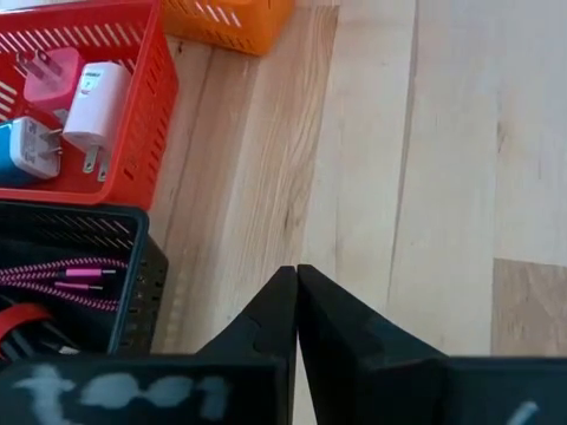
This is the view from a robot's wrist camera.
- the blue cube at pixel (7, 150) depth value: 21.2 cm
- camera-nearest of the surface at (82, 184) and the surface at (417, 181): the surface at (417, 181)
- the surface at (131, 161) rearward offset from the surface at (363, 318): 10.7 cm
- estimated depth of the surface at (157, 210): 21.7 cm
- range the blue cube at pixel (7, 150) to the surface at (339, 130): 19.0 cm
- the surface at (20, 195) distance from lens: 17.0 cm
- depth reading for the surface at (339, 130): 20.9 cm
